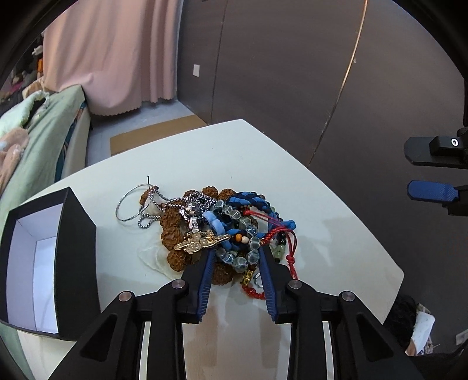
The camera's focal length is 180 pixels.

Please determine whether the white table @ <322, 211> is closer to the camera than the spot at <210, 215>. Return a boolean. False
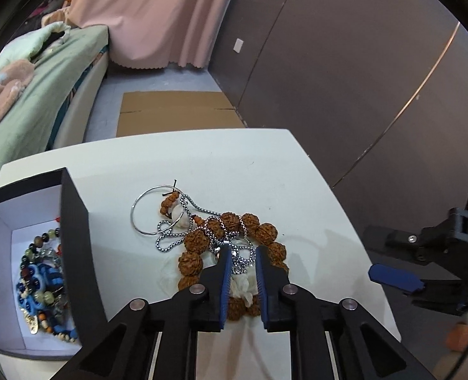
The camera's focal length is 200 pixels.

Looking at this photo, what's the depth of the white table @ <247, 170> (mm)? 215 millimetres
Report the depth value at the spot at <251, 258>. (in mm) 154 millimetres
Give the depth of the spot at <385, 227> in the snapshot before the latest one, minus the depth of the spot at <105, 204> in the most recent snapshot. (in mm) 270 millimetres
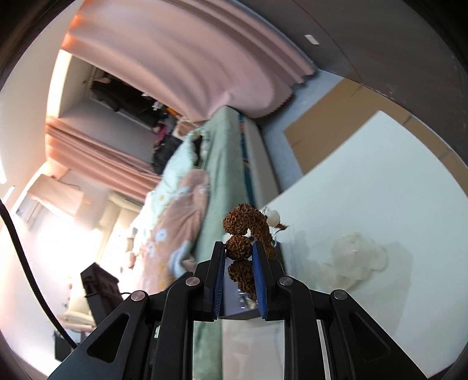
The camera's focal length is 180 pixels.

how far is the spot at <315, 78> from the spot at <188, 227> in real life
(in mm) 1516 millimetres
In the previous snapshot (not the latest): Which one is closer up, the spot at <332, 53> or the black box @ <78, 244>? The black box @ <78, 244>
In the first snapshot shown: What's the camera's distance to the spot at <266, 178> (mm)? 211 millimetres
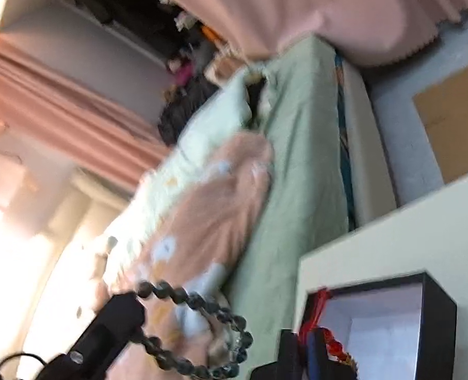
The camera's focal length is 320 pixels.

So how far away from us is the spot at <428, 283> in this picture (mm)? 150 millimetres
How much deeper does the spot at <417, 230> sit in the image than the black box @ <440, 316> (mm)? 95 millimetres
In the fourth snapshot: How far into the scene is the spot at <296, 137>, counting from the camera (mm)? 625 millimetres
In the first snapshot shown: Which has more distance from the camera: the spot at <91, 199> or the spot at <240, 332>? The spot at <91, 199>
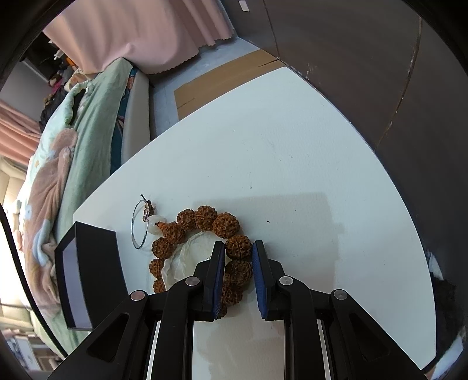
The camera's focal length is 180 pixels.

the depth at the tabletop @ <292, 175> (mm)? 130 millimetres
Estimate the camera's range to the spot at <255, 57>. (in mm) 848 millimetres
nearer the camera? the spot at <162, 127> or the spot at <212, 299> The spot at <212, 299>
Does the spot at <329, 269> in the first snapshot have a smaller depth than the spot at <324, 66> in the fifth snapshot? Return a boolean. True
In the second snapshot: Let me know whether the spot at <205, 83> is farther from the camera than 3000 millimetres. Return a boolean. False
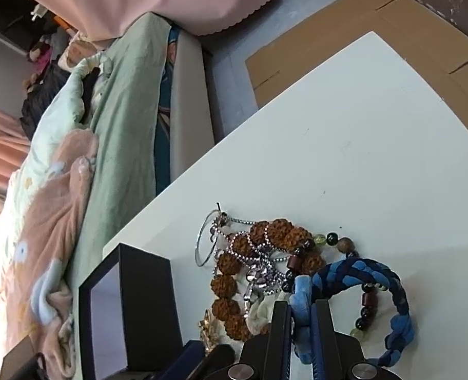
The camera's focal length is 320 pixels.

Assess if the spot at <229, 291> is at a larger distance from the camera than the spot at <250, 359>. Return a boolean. True
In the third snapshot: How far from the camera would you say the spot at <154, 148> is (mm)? 2166 millimetres
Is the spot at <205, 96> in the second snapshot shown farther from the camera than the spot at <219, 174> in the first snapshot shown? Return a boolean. True
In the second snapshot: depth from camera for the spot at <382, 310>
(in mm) 147 millimetres
